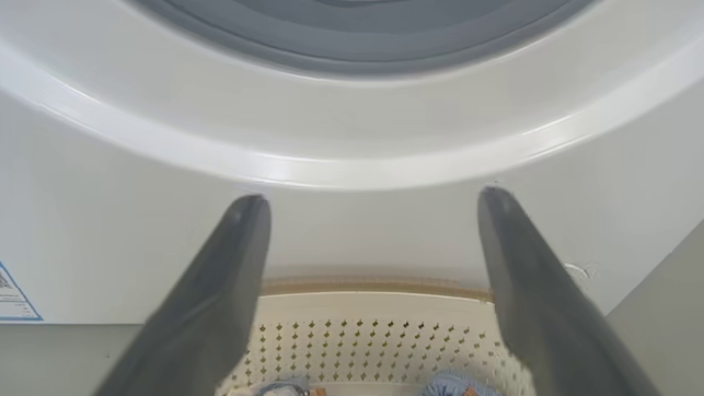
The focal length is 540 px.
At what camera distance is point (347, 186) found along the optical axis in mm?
354

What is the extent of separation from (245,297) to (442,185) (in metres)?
0.275

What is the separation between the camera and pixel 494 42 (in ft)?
0.958

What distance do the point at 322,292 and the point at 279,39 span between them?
197mm

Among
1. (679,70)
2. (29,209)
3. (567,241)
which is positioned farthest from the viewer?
(567,241)

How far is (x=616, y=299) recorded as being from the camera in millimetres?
509

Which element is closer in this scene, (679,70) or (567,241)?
(679,70)

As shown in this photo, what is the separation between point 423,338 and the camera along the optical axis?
1.491 ft

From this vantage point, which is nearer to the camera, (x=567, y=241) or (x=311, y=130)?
(x=311, y=130)

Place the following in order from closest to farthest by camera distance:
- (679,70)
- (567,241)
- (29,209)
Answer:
(679,70), (29,209), (567,241)

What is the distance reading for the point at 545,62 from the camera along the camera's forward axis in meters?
0.304

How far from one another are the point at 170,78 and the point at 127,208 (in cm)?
10.3

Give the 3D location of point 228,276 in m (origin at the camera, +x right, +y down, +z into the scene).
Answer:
(-0.020, 0.012, 0.090)

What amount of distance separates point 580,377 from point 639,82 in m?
0.296

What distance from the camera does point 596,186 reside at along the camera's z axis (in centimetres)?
36.5

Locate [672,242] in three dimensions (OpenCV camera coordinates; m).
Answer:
(0.266, 0.038, 0.432)

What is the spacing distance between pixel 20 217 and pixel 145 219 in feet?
0.255

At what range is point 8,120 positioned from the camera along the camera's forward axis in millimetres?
297

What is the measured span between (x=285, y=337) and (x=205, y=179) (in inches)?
6.37

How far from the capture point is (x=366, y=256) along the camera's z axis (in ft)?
1.352

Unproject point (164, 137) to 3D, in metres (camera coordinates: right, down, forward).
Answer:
(-0.110, -0.036, 0.324)

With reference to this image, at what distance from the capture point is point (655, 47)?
295mm
